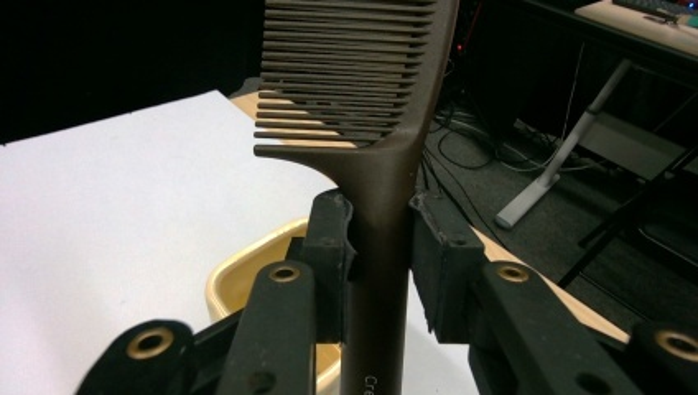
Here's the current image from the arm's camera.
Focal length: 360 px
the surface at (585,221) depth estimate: 1435 millimetres
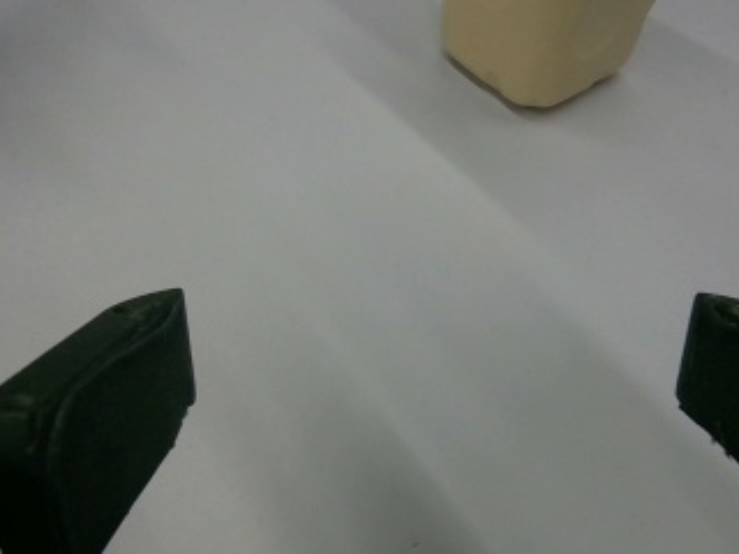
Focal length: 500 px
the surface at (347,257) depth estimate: 205 millimetres
